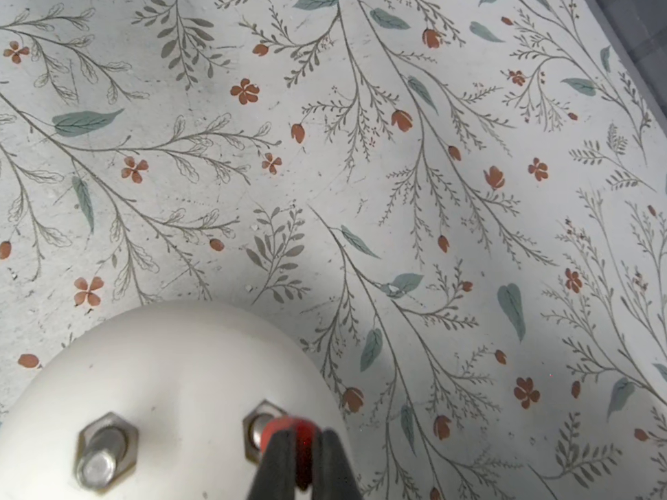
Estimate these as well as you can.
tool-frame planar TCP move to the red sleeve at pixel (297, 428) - Left: 0.1 inches, then up: 0.2 inches.
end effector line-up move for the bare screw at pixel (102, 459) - Left: 1.8 inches, then down: 0.3 inches.
